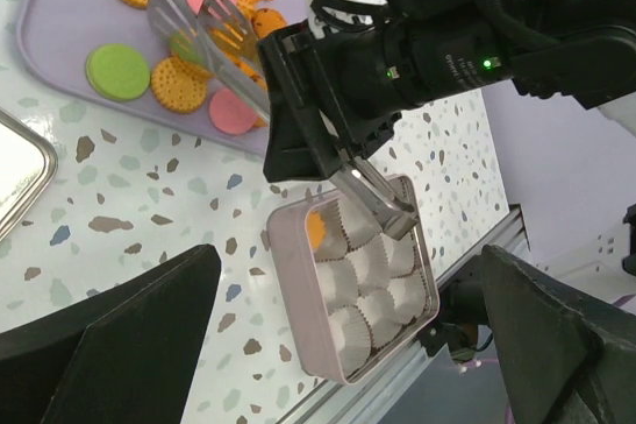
what's the side-to-side gap from the fingers to the lilac tray at 71,15
=> left: 8.5 inches
how far till the fingertips are even with the lilac tray at 71,15
=> 9.3 inches
